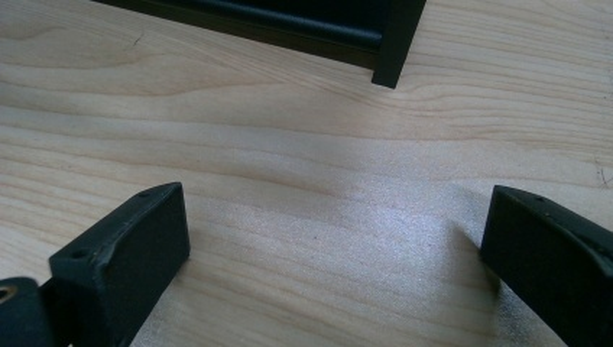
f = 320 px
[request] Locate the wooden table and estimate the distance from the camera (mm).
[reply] x=289, y=145, 112 mm
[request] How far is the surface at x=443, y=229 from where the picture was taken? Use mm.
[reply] ~99 mm
